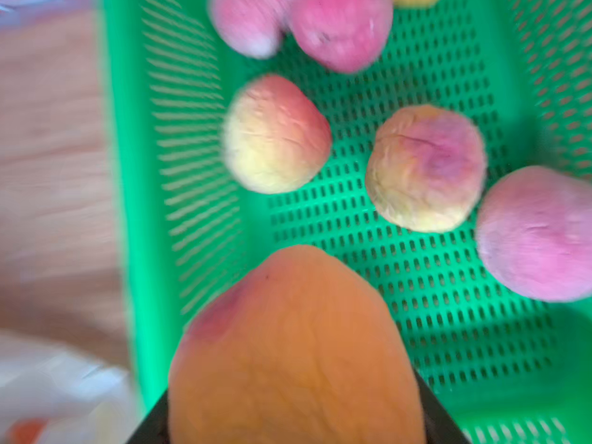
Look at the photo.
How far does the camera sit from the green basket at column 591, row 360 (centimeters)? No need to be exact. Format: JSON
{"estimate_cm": 19}

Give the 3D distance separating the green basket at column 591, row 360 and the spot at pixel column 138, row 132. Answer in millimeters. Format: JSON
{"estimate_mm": 281}

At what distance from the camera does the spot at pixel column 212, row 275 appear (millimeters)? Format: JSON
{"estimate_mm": 193}

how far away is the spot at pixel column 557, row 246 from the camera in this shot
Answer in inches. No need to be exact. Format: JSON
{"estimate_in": 6}

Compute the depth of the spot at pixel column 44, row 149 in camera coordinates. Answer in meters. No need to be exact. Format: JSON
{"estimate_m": 0.27}

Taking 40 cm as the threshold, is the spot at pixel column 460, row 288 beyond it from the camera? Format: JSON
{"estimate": false}

